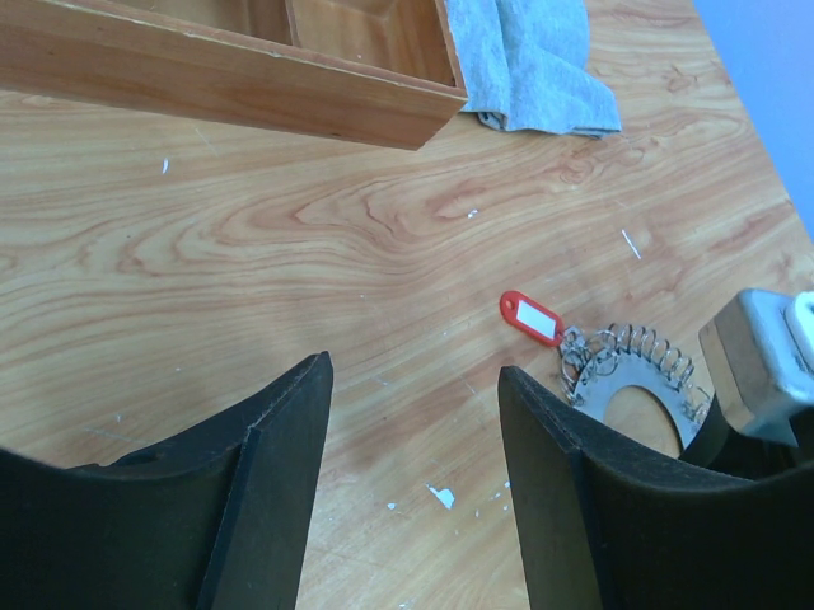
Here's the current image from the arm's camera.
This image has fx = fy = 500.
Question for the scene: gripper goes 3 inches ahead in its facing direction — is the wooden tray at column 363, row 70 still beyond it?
Yes

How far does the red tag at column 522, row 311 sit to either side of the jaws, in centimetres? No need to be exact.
6 centimetres right

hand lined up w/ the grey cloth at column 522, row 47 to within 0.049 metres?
No

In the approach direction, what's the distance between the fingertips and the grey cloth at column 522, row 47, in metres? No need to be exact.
0.26 metres

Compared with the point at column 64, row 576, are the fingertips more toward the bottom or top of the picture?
Top

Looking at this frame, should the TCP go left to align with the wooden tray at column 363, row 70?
Yes

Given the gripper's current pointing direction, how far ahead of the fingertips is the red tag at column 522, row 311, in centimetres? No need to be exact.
11 centimetres

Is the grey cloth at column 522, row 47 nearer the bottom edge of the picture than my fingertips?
No

